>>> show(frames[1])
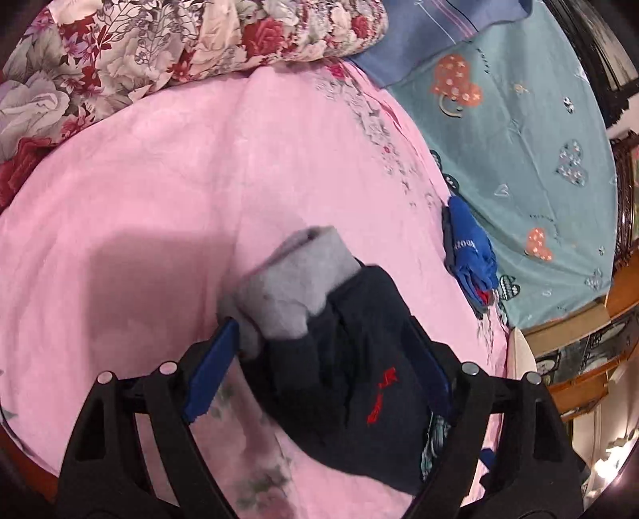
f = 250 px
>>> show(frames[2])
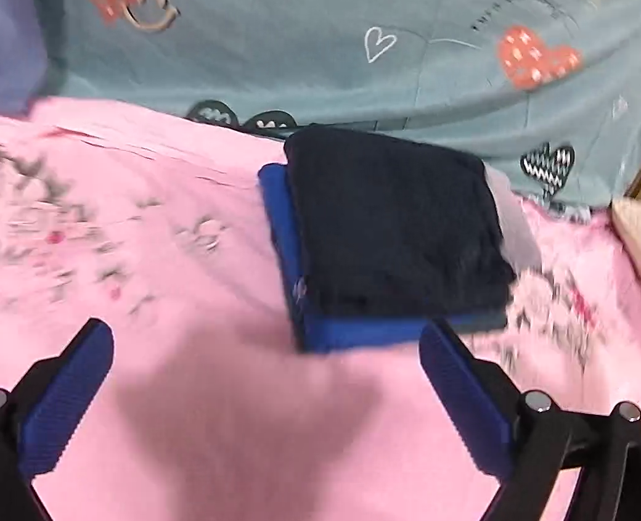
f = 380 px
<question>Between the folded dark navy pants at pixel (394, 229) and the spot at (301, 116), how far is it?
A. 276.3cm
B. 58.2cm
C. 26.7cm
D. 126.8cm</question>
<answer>C</answer>
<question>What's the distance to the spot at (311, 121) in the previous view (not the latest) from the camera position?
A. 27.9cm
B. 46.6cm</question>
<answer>A</answer>
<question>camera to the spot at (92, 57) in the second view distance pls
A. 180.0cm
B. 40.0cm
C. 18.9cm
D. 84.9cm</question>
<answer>B</answer>
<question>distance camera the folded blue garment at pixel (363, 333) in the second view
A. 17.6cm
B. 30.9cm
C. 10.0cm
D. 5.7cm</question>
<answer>B</answer>
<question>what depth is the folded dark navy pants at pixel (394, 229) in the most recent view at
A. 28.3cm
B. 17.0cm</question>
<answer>A</answer>
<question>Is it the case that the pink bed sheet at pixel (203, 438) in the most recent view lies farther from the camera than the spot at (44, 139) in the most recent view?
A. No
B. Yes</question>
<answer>A</answer>
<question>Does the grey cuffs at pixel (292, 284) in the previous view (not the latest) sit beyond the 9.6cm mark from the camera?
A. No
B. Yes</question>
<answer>B</answer>
